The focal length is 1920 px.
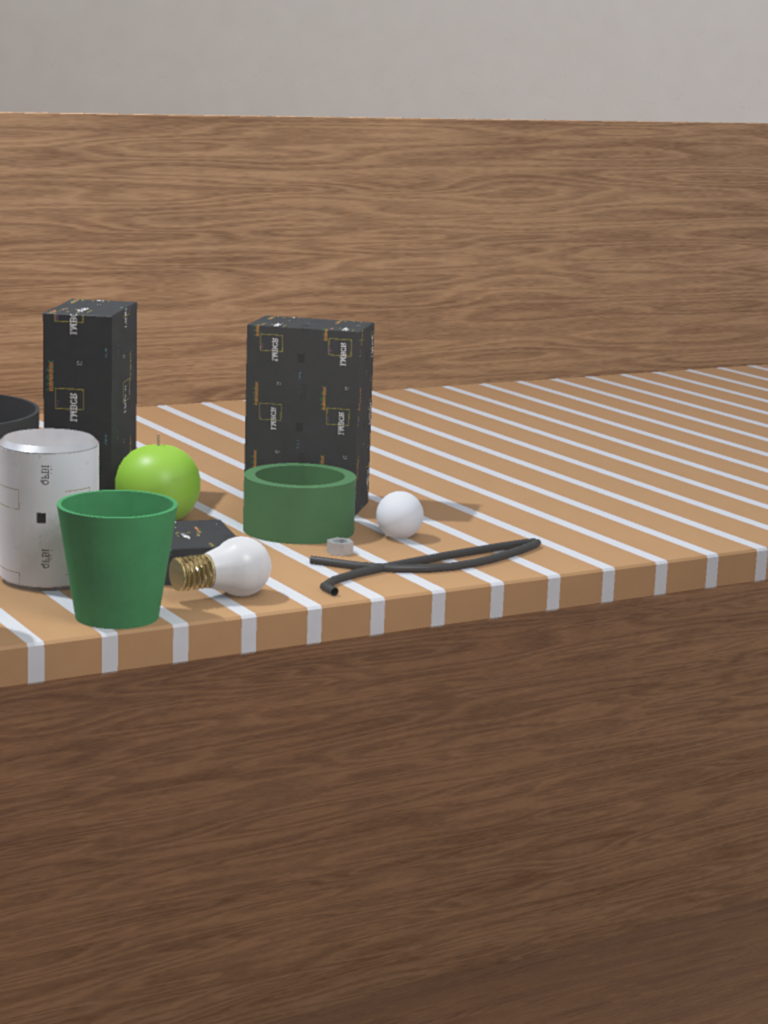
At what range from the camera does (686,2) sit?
360.7 cm

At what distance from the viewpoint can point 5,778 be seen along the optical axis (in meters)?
2.169

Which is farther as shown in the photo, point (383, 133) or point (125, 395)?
point (383, 133)

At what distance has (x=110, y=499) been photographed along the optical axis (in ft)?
4.569

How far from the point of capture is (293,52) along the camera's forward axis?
4137 mm

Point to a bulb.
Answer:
(224, 568)

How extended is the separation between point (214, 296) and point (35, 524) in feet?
2.607

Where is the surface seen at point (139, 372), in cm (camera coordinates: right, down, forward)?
(-27.2, -15.5, 214.1)

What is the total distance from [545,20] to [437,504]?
2.266m

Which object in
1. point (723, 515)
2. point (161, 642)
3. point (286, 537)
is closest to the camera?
point (161, 642)

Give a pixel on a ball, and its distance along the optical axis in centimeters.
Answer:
[399, 515], 159.9 centimeters

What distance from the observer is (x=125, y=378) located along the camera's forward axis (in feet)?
5.513

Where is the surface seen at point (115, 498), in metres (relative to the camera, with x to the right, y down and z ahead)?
(-0.195, -0.010, 1.393)

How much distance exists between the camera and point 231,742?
231.0cm

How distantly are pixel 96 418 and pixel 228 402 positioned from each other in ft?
1.846

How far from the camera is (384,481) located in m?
1.830

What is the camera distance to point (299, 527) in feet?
5.207

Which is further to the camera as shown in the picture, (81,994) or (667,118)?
(667,118)

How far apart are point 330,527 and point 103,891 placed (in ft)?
2.783
